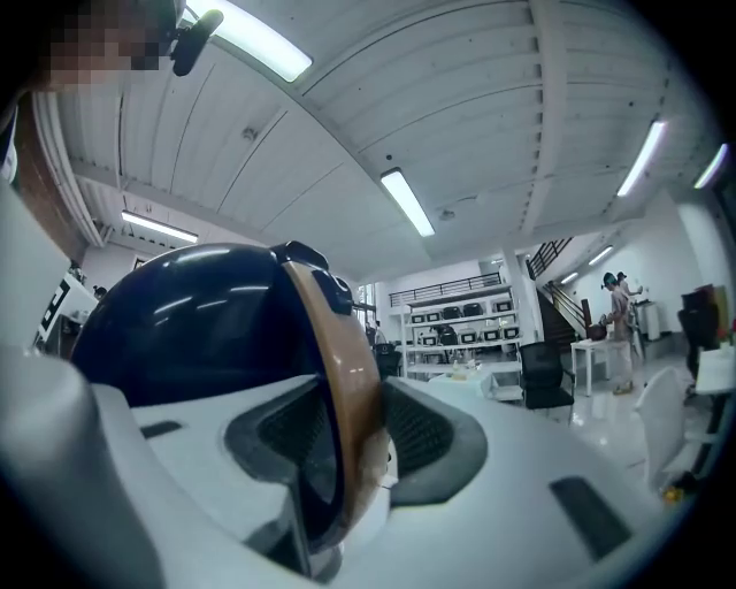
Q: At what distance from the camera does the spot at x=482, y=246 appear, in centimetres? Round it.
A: approx. 284 centimetres
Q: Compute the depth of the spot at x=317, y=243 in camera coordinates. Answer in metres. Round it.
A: approx. 2.86 metres
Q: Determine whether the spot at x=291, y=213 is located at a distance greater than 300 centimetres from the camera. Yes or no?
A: no
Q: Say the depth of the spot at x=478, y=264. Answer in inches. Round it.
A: approx. 289 inches
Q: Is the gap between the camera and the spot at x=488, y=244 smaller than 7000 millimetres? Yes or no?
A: yes
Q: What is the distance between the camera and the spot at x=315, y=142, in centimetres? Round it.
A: approx. 125 centimetres
